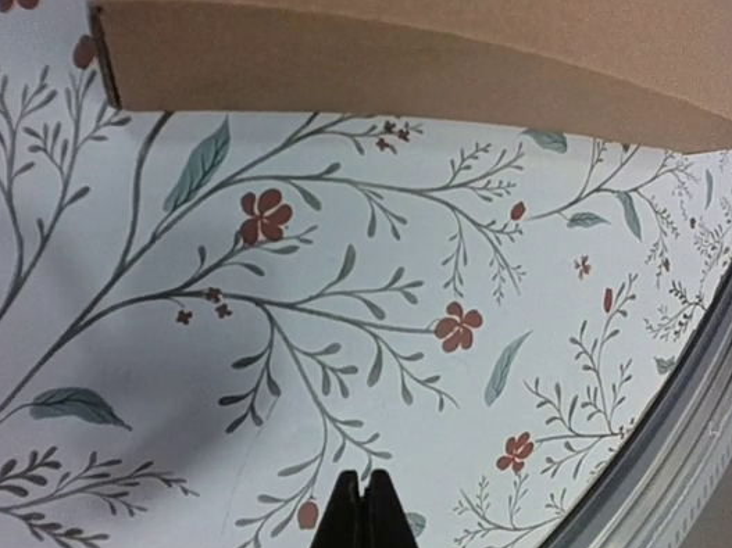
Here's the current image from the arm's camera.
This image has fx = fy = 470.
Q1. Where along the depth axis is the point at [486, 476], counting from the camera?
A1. approximately 0.166 m

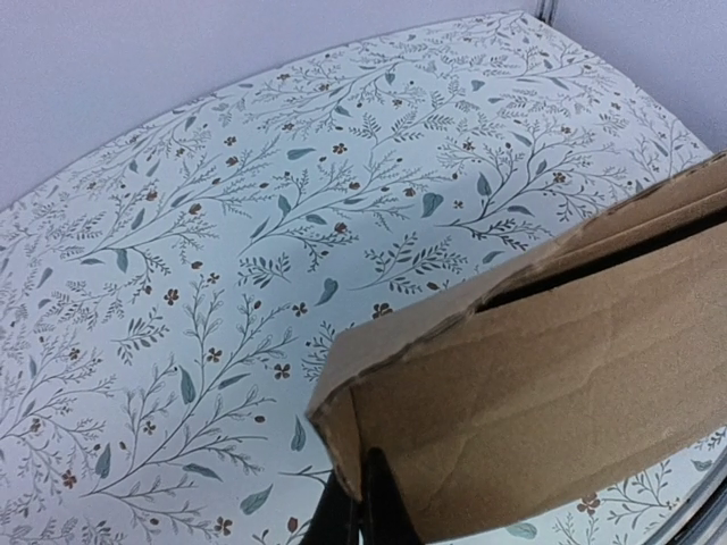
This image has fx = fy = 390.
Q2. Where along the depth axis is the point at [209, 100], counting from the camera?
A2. approximately 0.503 m

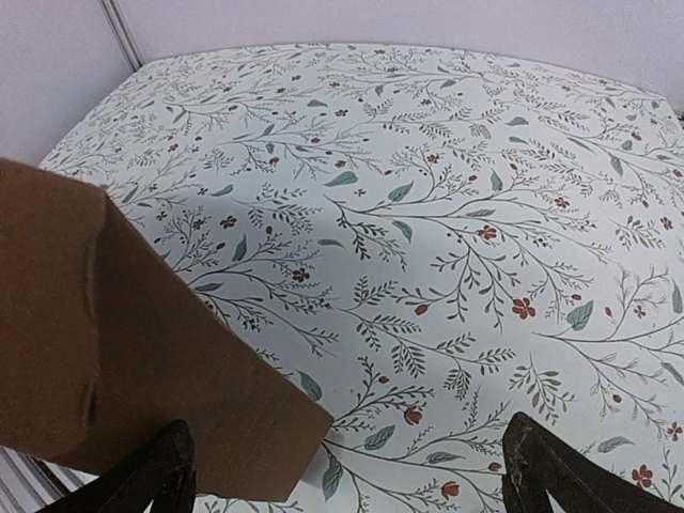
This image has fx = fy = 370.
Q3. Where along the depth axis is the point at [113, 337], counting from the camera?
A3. approximately 0.065 m

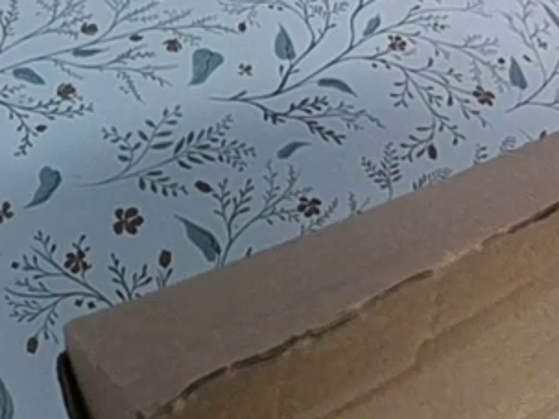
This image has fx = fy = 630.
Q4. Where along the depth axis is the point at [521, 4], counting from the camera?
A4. approximately 0.523 m

